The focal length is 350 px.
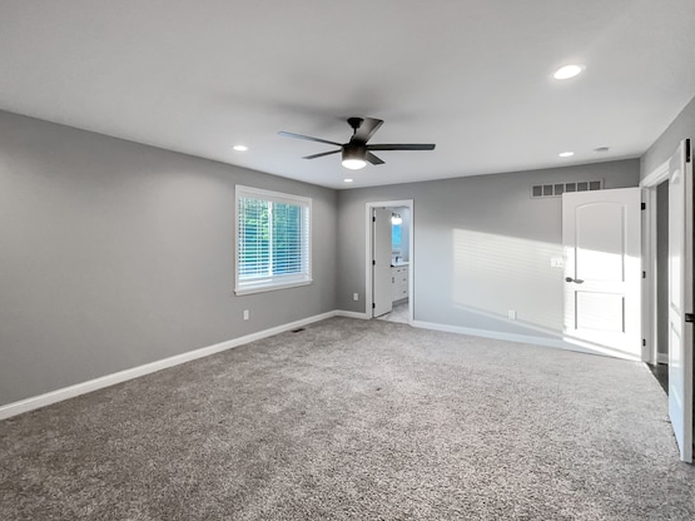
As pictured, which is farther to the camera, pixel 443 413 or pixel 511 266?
pixel 511 266

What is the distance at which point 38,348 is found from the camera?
3059mm

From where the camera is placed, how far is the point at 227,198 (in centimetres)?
473

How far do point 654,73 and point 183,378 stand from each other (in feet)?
15.3

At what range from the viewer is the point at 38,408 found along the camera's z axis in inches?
119

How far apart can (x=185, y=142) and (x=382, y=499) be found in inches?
146

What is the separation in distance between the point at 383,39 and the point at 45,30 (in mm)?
1770

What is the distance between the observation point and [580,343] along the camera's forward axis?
461 centimetres

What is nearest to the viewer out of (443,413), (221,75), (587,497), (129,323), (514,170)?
(587,497)

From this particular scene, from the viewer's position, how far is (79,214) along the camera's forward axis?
3.31 m

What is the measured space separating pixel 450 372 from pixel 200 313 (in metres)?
3.10

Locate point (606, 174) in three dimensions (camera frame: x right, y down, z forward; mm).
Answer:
(3385, -1120, 4579)

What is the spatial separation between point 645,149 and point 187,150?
5319mm

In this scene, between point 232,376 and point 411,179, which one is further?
point 411,179

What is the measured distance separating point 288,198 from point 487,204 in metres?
3.14

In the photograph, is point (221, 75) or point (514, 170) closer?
point (221, 75)

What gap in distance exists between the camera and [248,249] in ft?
16.9

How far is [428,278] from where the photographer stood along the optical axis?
591cm

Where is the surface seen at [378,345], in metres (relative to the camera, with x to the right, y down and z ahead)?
(0.44, 1.20, 4.93)

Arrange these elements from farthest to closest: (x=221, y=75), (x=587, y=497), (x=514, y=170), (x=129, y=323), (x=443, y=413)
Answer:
(x=514, y=170)
(x=129, y=323)
(x=443, y=413)
(x=221, y=75)
(x=587, y=497)

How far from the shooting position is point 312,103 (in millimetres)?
2698

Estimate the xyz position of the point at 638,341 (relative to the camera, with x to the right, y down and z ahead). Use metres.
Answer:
(3.49, 0.97, 4.20)

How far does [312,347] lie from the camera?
15.7 feet
